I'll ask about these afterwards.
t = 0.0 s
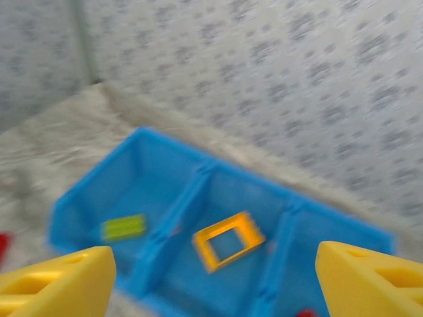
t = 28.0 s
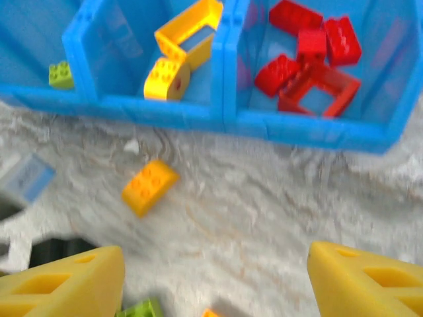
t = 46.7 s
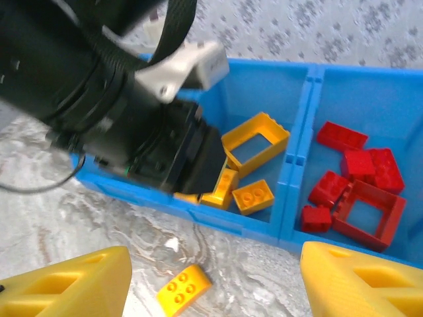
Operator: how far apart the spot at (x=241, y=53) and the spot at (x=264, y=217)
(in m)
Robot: 0.412 metres
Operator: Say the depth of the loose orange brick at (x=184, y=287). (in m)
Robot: 0.299 metres
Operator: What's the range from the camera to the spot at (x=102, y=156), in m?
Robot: 0.166 metres
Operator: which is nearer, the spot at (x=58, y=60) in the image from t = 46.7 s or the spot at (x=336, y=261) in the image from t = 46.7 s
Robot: the spot at (x=336, y=261) in the image from t = 46.7 s
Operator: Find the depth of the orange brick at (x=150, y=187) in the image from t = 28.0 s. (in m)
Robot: 0.270 metres
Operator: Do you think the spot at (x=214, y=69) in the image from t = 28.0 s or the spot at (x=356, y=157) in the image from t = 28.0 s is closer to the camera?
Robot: the spot at (x=214, y=69) in the image from t = 28.0 s
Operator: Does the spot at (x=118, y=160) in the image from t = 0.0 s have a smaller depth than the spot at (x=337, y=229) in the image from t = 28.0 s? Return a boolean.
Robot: false
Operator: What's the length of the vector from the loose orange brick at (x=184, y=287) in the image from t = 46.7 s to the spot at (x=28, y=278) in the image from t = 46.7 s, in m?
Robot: 0.260 metres
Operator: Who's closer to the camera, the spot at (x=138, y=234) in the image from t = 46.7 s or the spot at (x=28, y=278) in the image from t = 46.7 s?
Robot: the spot at (x=28, y=278) in the image from t = 46.7 s
